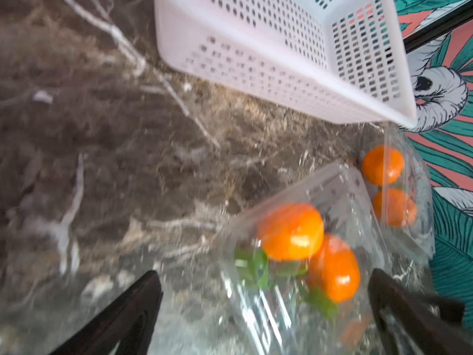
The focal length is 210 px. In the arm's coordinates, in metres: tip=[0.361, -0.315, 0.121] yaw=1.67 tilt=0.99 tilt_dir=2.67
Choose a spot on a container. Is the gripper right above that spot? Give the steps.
Container: pixel (296, 317)
Going straight down, the gripper lands at: (181, 260)
Offset right in the image: about 0.129 m
Offset up in the image: about -0.061 m
Image right, in the arm's axes = (cos(yaw), sin(yaw)) = (cos(1.67), sin(1.67)) = (-0.099, 0.995)
Image up, in the arm's axes = (-sin(yaw), cos(yaw)) = (-0.995, -0.099)
Move = offset right * image right + offset up * image up = 0.129 * (-0.099, 0.995) + (-0.061) * (-0.995, -0.099) = (0.048, 0.134) m
Target = tip + move = (0.361, -0.315) + (0.048, 0.134) = (0.409, -0.181) m
Length of the move = sqrt(0.048^2 + 0.134^2) = 0.142 m
Lined up (within 0.02 m)? 0.142 >= 0.02, so no
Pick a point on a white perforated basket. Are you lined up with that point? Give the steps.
White perforated basket: pixel (298, 40)
Going straight down, the gripper lands at: (181, 260)
Offset right in the image: about 0.139 m
Offset up in the image: about 0.280 m
Image right, in the arm's axes = (cos(yaw), sin(yaw)) = (cos(1.67), sin(1.67)) = (-0.099, 0.995)
Image up, in the arm's axes = (-sin(yaw), cos(yaw)) = (-0.995, -0.099)
Move = offset right * image right + offset up * image up = 0.139 * (-0.099, 0.995) + 0.280 * (-0.995, -0.099) = (-0.292, 0.111) m
Target = tip + move = (0.361, -0.315) + (-0.292, 0.111) = (0.069, -0.204) m
Length of the move = sqrt((-0.292)^2 + 0.111^2) = 0.312 m
Lined up (within 0.02 m)? 0.312 >= 0.02, so no
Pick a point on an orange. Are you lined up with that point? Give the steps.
Orange: pixel (290, 231)
Going straight down, the gripper lands at: (181, 260)
Offset right in the image: about 0.073 m
Offset up in the image: about 0.021 m
Image right, in the arm's axes = (cos(yaw), sin(yaw)) = (cos(1.67), sin(1.67)) = (-0.099, 0.995)
Image up, in the arm's axes = (-sin(yaw), cos(yaw)) = (-0.995, -0.099)
Move = offset right * image right + offset up * image up = 0.073 * (-0.099, 0.995) + 0.021 * (-0.995, -0.099) = (-0.028, 0.071) m
Target = tip + move = (0.361, -0.315) + (-0.028, 0.071) = (0.333, -0.244) m
Length of the move = sqrt((-0.028)^2 + 0.071^2) = 0.076 m
Lined up (within 0.02 m)? 0.076 >= 0.02, so no
